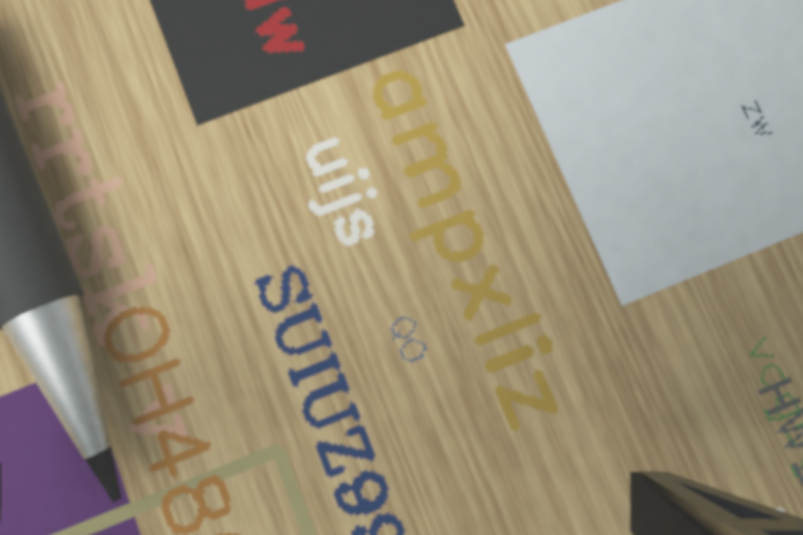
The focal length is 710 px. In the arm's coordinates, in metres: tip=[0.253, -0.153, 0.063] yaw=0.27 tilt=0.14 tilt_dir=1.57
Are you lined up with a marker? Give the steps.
Marker: pixel (2, 217)
Where the gripper would land: (307, 464)
Gap right in the image: about -0.055 m
Gap up in the image: about 0.044 m
Image right, in the arm's axes = (cos(yaw), sin(yaw)) = (cos(0.27), sin(0.27)) = (0.964, 0.267)
Image up, in the arm's axes = (-sin(yaw), cos(yaw)) = (-0.267, 0.964)
Move = gap right * image right + gap up * image up = -0.055 * (0.964, 0.267) + 0.044 * (-0.267, 0.964) = (-0.065, 0.028) m
New position = tip + move = (0.253, -0.153) + (-0.065, 0.028) = (0.188, -0.125) m
Distance to move = sqrt((-0.065)^2 + 0.028^2) = 0.071 m
Lined up (within 0.02 m)? 0.071 >= 0.02, so no
